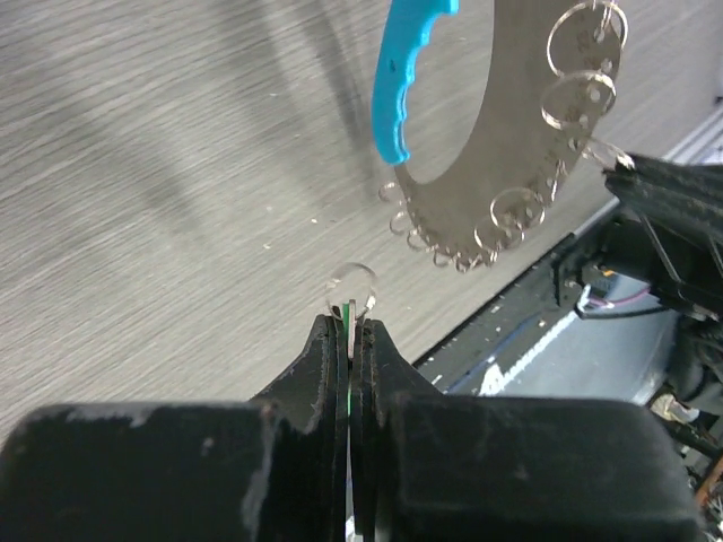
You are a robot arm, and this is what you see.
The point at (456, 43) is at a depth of 30 cm.
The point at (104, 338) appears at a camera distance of 23 cm.
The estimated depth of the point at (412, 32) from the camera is 19 cm.
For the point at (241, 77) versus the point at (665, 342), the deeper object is the point at (665, 342).
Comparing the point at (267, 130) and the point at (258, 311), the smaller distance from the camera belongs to the point at (267, 130).
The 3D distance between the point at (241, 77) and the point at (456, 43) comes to 16 cm.
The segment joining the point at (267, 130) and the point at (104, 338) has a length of 14 cm.
